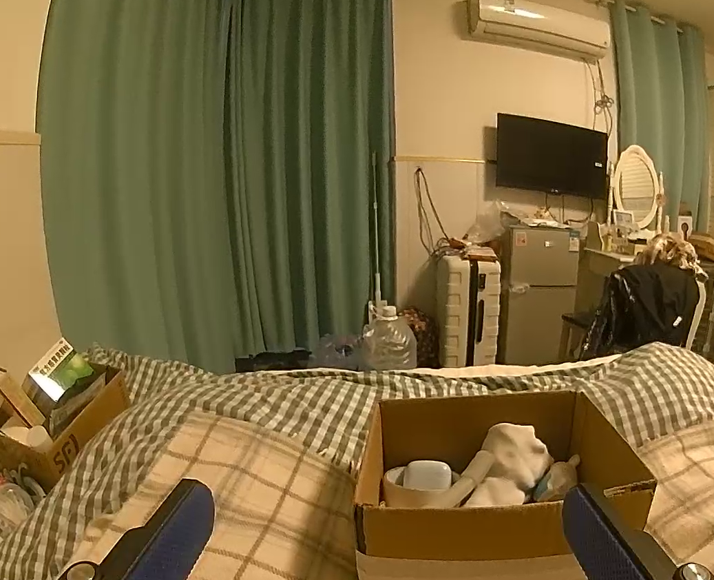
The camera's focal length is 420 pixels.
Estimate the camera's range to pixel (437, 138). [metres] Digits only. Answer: 2.284
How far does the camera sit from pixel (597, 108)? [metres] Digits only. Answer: 2.203
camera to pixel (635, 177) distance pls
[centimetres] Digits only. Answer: 219.0
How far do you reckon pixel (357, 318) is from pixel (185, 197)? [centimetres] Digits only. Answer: 126.3
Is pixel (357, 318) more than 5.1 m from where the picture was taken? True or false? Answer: false
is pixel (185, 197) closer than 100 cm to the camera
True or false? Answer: false
